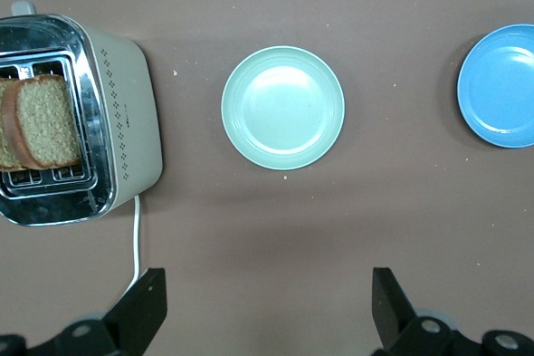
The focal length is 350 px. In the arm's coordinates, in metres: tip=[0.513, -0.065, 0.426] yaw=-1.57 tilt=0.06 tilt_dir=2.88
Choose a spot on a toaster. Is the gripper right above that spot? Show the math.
Toaster: pixel (101, 65)
Spot straight below the gripper: (290, 142)
Offset right in the picture ≈ -0.225 m
Offset up in the picture ≈ 0.121 m
Picture right, in the arm's axes = (cos(yaw), sin(yaw)) = (cos(-1.57), sin(-1.57)) = (0.001, -1.000)
Picture up, in the arm's axes = (-sin(yaw), cos(yaw)) = (1.000, 0.001)
Move = offset right · picture right + offset up · picture up = -0.225 · (0.001, -1.000) + 0.121 · (1.000, 0.001) = (0.121, 0.225) m
Goal = tip + move = (0.513, -0.065) + (0.121, 0.225) = (0.634, 0.160) m
Length of the move = √(0.121² + 0.225²) = 0.255 m
Lined up (within 0.02 m)? 0.255 ≥ 0.02, so no
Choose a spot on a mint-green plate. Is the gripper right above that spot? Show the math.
Mint-green plate: pixel (282, 101)
Spot straight below the gripper: (290, 142)
Offset right in the picture ≈ -0.012 m
Offset up in the picture ≈ 0.068 m
Picture right, in the arm's axes = (cos(yaw), sin(yaw)) = (cos(-1.57), sin(-1.57)) = (0.001, -1.000)
Picture up, in the arm's axes = (-sin(yaw), cos(yaw)) = (1.000, 0.001)
Move = offset right · picture right + offset up · picture up = -0.012 · (0.001, -1.000) + 0.068 · (1.000, 0.001) = (0.068, 0.012) m
Goal = tip + move = (0.513, -0.065) + (0.068, 0.012) = (0.581, -0.053) m
Length of the move = √(0.068² + 0.012²) = 0.069 m
Lined up (within 0.02 m)? 0.069 ≥ 0.02, so no
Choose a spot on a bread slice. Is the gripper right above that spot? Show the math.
Bread slice: pixel (37, 113)
Spot straight below the gripper: (290, 142)
Offset right in the picture ≈ -0.275 m
Offset up in the picture ≈ 0.067 m
Picture right, in the arm's axes = (cos(yaw), sin(yaw)) = (cos(-1.57), sin(-1.57)) = (0.001, -1.000)
Picture up, in the arm's axes = (-sin(yaw), cos(yaw)) = (1.000, 0.001)
Move = offset right · picture right + offset up · picture up = -0.275 · (0.001, -1.000) + 0.067 · (1.000, 0.001) = (0.067, 0.275) m
Goal = tip + move = (0.513, -0.065) + (0.067, 0.275) = (0.580, 0.210) m
Length of the move = √(0.067² + 0.275²) = 0.283 m
Lined up (within 0.02 m)? 0.283 ≥ 0.02, so no
